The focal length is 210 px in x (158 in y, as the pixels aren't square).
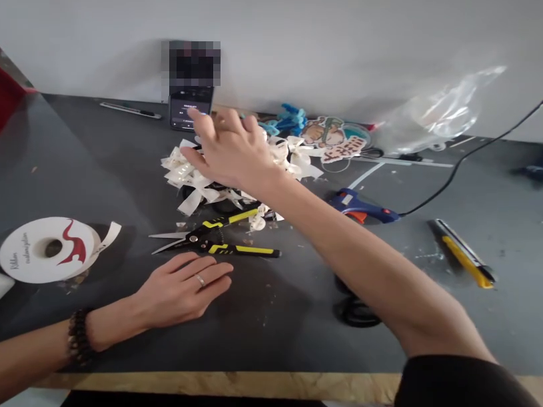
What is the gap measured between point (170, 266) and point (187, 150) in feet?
0.68

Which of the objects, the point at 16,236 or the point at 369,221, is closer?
the point at 16,236

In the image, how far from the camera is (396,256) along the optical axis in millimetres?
255

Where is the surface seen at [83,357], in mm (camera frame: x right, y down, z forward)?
(-196, 222, 168)

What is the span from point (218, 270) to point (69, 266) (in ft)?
0.65

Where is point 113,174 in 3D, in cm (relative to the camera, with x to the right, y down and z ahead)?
(-27.3, -6.9, 31.0)

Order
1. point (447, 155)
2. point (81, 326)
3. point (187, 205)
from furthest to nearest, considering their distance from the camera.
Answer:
1. point (447, 155)
2. point (187, 205)
3. point (81, 326)

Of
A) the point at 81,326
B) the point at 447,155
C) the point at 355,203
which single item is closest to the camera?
the point at 81,326

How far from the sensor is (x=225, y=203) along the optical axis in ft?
1.17

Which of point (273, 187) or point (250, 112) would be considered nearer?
point (273, 187)

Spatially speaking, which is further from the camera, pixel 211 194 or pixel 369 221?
pixel 369 221

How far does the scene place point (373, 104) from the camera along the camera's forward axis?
0.48 meters

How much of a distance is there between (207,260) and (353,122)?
480 mm

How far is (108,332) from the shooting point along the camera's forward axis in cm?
18.7

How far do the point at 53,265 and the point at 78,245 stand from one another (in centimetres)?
4.4

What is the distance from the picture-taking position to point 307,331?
1.059ft

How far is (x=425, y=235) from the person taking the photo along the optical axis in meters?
0.48

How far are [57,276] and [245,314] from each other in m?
0.27

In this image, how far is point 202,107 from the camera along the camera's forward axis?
36.6 centimetres

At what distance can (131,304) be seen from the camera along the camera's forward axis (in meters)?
0.21

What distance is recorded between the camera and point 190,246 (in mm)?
294

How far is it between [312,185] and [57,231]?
0.44 m

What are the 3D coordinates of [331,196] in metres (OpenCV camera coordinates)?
(0.101, -0.015, 0.440)
